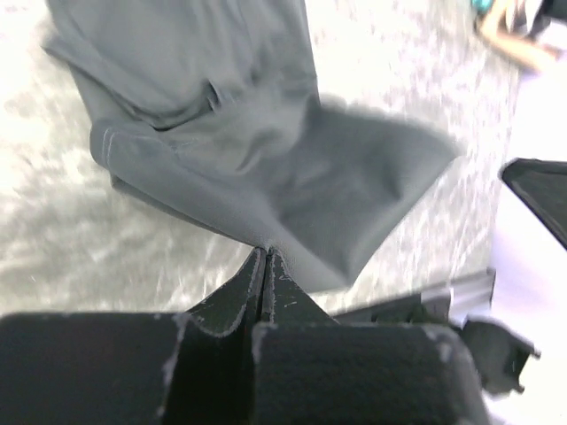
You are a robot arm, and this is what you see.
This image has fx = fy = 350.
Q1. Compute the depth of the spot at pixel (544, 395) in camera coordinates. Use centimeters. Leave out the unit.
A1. 37.4

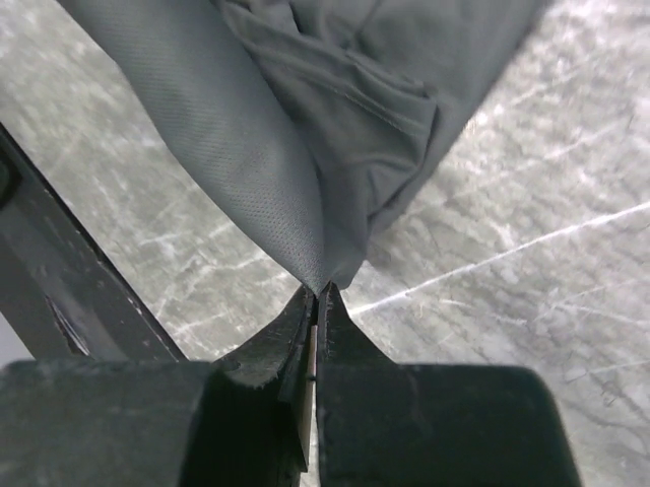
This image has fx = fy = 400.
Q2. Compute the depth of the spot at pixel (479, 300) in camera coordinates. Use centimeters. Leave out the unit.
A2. 22.4

